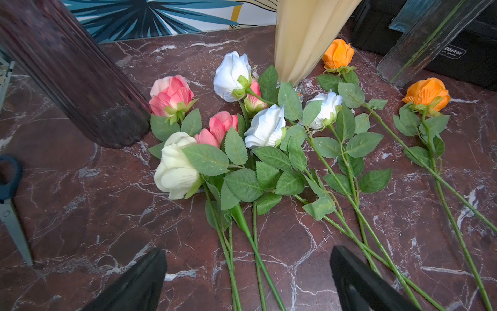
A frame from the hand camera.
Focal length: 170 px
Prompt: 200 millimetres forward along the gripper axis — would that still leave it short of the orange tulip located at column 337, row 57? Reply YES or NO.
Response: YES

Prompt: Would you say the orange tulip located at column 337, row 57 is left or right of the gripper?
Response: right

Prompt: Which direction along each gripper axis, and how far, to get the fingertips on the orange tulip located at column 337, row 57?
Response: 197 millimetres to the right, 93 millimetres up, 371 millimetres forward

